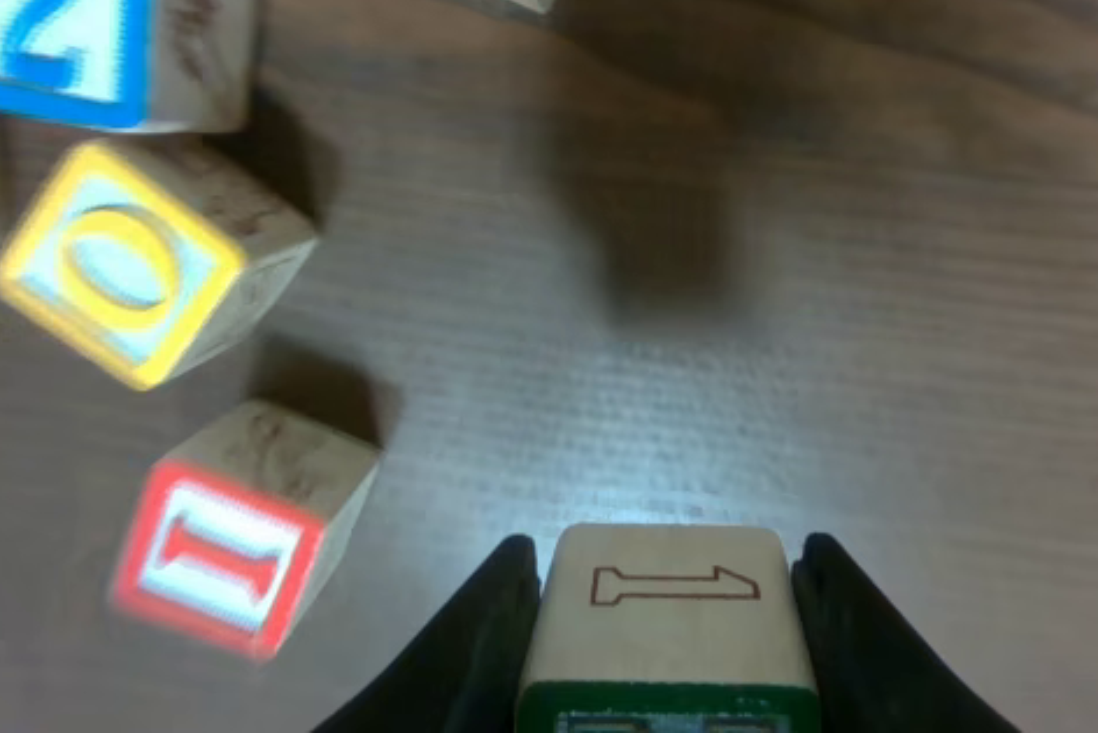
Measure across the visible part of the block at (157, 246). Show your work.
Actual span ≈ 4.0 cm
Edges: (83, 355), (219, 157)
Span in the image = √((219 − 83)² + (355 − 157)²) = 240 px
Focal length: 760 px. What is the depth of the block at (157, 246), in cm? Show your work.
Distance = focal length × actual span ÷ span in the image = 760 × 4.0 ÷ 240 = 12.7 cm
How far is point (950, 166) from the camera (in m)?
0.147
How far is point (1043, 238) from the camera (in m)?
0.151
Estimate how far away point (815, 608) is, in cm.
7.8
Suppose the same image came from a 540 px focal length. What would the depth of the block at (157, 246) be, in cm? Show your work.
Distance = focal length × actual span ÷ span in the image = 540 × 4.0 ÷ 240 = 9.0 cm
